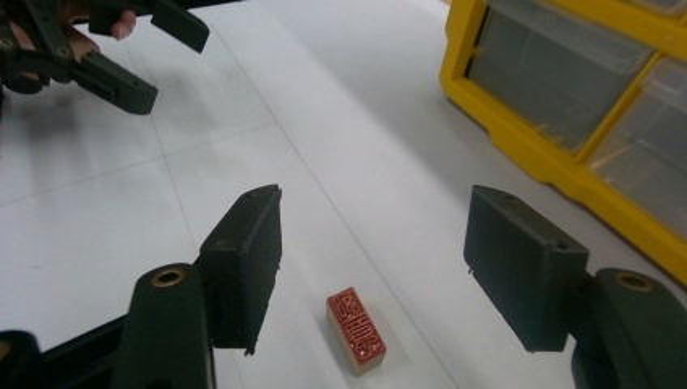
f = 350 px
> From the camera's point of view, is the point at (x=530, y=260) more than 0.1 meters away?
no
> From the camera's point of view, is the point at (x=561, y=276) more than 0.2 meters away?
no
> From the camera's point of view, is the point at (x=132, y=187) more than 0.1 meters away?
yes
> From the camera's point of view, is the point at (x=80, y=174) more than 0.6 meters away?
no
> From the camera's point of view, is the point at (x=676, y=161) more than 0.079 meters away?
yes
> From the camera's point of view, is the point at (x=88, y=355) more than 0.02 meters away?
yes
